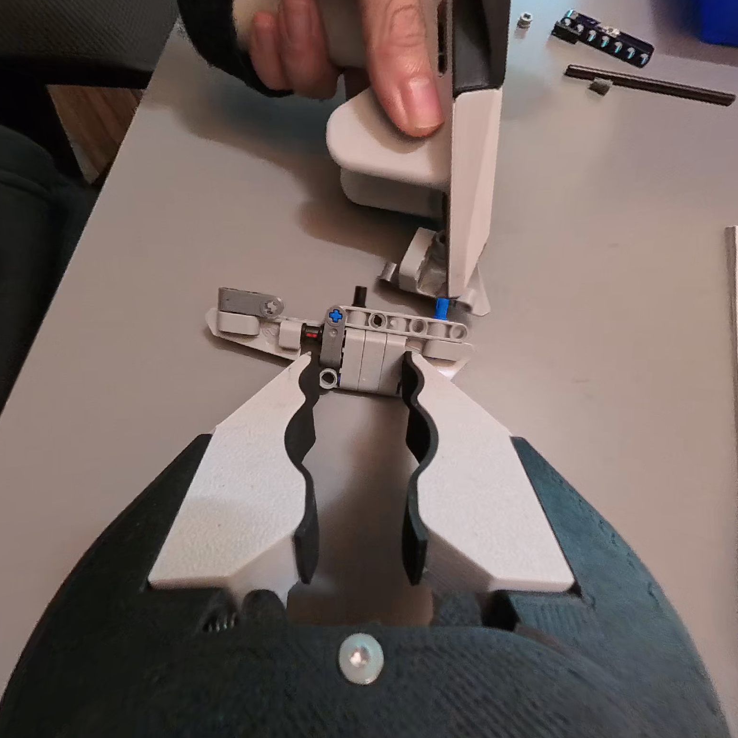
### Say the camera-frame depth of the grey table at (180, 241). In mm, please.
172 millimeters

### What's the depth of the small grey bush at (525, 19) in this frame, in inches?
9 inches

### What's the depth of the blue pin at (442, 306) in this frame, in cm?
15 centimeters

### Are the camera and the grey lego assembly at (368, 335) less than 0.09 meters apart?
no

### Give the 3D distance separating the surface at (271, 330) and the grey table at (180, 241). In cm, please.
6 centimeters

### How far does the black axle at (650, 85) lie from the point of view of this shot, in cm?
23 centimeters

